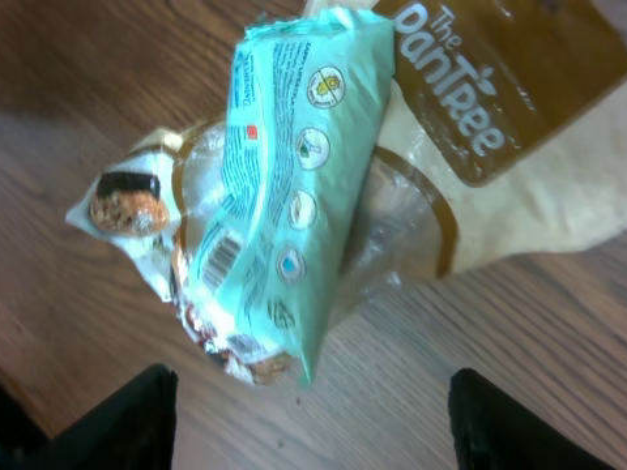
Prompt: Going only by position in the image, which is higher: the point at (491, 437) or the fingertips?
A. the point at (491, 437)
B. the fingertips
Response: B.

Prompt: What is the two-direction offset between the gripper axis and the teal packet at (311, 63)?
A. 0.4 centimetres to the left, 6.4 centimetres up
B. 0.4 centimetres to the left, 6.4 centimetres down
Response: A.

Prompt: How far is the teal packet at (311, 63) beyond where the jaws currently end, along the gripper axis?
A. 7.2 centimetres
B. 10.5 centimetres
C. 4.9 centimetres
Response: A.

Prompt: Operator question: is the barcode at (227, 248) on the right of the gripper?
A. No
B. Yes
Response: A.

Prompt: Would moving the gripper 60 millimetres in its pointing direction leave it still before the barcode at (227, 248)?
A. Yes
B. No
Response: A.

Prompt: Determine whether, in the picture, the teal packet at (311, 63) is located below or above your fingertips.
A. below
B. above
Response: B.

